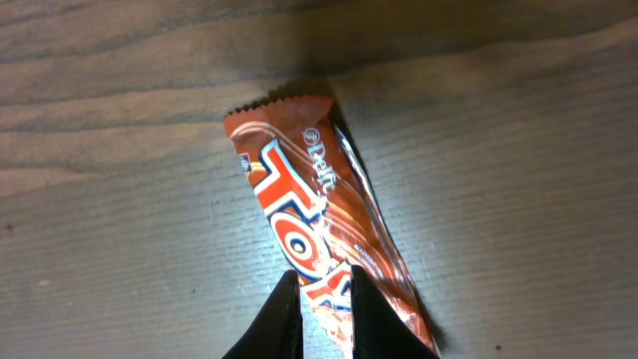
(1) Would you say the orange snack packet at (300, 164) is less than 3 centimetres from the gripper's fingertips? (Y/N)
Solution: N
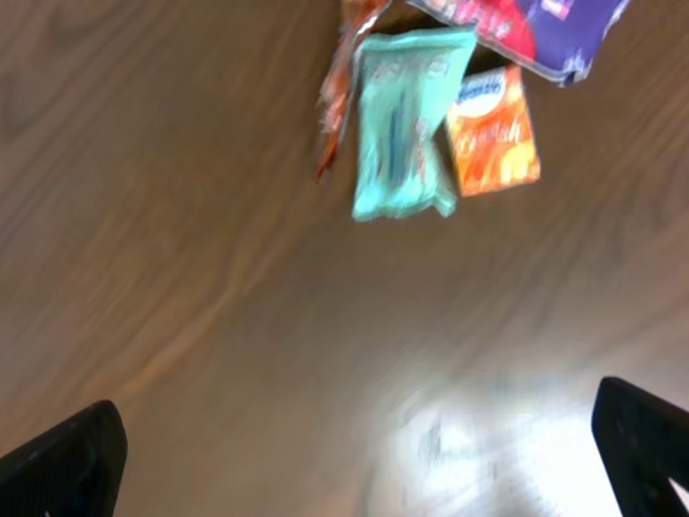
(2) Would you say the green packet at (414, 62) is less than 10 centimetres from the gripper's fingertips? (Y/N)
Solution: N
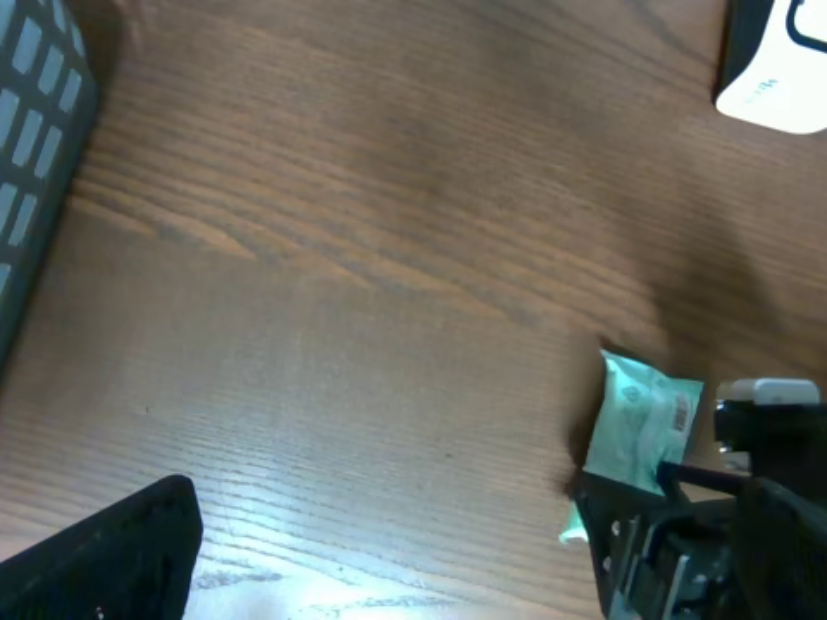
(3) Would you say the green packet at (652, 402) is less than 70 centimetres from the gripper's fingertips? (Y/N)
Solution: Y
